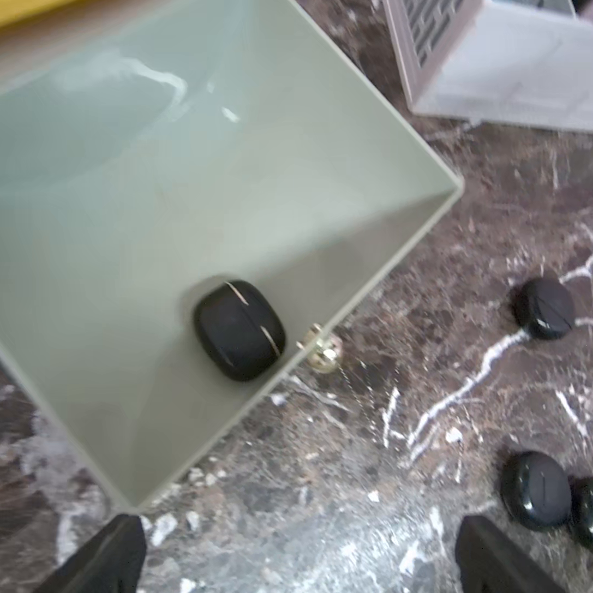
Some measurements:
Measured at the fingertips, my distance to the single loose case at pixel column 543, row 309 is 277 mm.
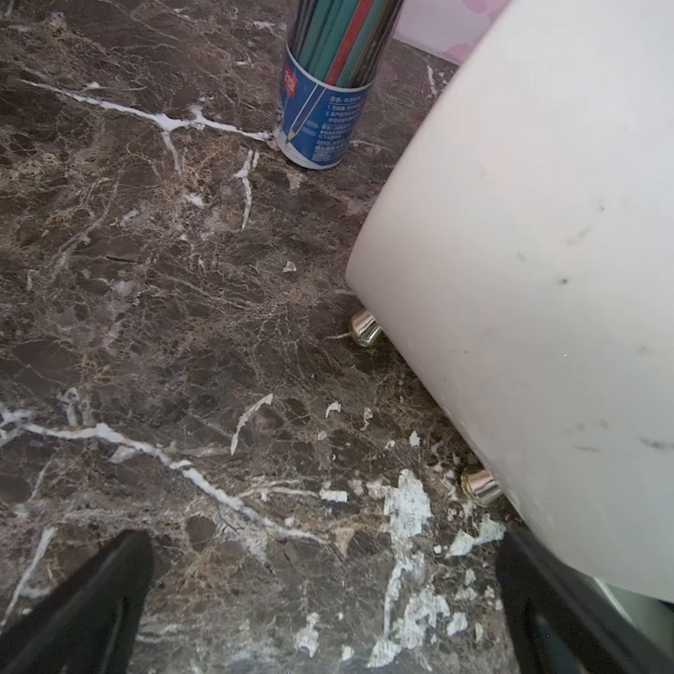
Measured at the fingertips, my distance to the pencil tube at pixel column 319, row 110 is 260 mm.
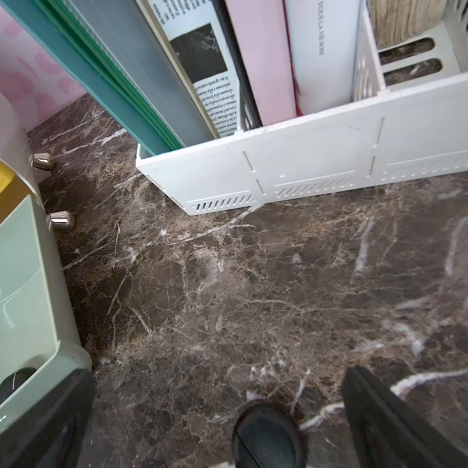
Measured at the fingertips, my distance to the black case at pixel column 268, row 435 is 111 mm.
